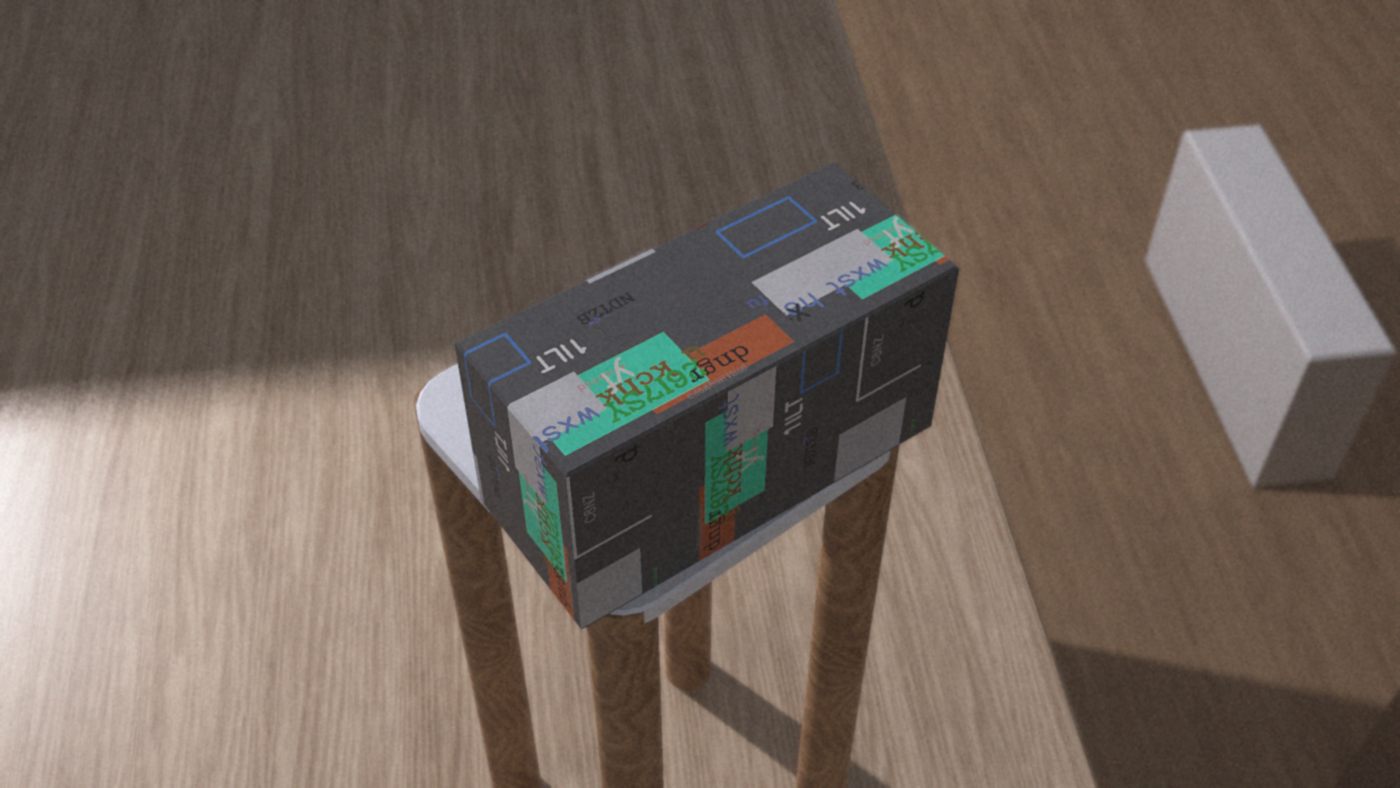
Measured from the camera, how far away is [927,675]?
702 mm

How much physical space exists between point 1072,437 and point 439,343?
1.26 meters

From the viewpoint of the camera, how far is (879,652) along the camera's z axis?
2.330 ft

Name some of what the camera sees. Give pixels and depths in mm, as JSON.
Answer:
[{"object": "box", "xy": [705, 386], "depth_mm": 386}]

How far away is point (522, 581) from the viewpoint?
2.414 feet

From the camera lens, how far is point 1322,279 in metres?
1.79

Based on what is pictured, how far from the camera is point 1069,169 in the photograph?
2282 mm

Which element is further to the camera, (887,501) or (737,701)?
(737,701)

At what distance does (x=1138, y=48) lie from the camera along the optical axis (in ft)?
8.15

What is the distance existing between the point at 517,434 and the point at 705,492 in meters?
0.06

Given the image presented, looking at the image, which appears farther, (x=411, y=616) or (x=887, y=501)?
(x=411, y=616)

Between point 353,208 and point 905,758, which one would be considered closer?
point 905,758

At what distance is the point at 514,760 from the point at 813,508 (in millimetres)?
235

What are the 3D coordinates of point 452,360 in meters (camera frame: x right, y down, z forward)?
(-0.134, -0.018, 0.832)

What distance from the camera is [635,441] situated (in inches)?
14.76

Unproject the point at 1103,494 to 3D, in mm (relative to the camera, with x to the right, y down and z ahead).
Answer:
(494, 123, 1875)

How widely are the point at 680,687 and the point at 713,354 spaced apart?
33.5cm

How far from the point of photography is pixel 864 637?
0.54m
